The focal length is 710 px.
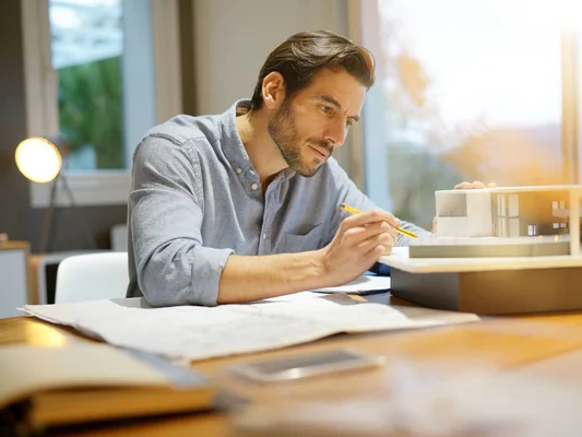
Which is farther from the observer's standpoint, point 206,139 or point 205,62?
point 205,62

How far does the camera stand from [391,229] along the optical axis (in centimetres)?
124

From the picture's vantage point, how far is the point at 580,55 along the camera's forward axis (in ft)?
7.27

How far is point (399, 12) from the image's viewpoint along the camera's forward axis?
2864 millimetres

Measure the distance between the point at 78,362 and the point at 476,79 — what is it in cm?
221

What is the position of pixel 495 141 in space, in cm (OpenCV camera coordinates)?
(73, -27, 252)

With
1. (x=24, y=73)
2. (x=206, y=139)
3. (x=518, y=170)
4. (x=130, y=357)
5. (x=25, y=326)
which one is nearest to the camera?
(x=130, y=357)

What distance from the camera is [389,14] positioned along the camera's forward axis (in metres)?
2.91

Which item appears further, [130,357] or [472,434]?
[130,357]

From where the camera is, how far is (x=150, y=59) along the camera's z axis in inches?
159

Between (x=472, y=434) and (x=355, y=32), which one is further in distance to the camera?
(x=355, y=32)

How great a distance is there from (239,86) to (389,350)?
2.89 metres

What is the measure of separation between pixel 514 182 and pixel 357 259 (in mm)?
1419

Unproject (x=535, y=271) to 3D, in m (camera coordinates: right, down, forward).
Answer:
(0.38, 0.08, 1.10)

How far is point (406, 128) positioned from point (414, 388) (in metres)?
2.28

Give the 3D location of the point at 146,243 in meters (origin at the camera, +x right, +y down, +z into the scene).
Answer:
(-0.26, 0.04, 1.29)

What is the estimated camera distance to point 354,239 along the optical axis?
1208mm

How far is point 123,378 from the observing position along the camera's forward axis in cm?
61

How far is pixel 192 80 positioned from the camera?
13.2 ft

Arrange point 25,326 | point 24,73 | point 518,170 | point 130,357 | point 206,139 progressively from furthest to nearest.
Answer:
point 24,73 → point 518,170 → point 206,139 → point 25,326 → point 130,357

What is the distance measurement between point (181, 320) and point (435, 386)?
0.46m

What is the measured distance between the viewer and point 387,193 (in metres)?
3.02

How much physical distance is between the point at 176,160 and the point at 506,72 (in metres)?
1.44
